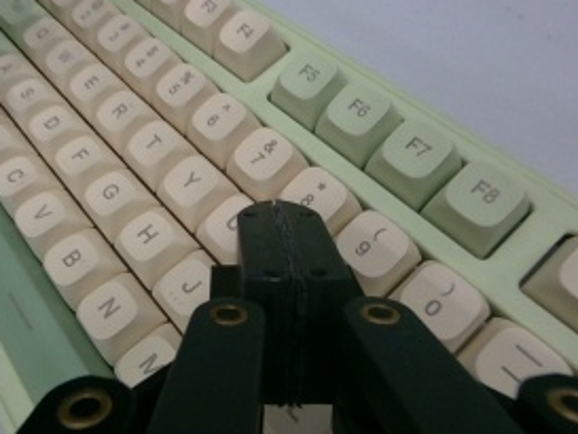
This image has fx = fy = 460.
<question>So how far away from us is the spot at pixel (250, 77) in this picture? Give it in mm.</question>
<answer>That's 147 mm.</answer>
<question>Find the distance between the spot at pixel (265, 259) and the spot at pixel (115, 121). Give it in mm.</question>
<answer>Approximately 86 mm.</answer>
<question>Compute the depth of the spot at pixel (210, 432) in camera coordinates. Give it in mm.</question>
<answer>Roughly 49 mm from the viewpoint.</answer>
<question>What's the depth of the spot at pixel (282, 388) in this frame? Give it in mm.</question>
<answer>Estimated at 79 mm.</answer>
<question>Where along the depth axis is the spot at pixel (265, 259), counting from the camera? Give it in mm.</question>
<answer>81 mm from the camera.</answer>
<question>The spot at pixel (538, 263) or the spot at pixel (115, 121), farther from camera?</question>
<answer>The spot at pixel (115, 121) sits farther back.</answer>
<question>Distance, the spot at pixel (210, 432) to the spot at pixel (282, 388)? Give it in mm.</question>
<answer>Roughly 31 mm.</answer>
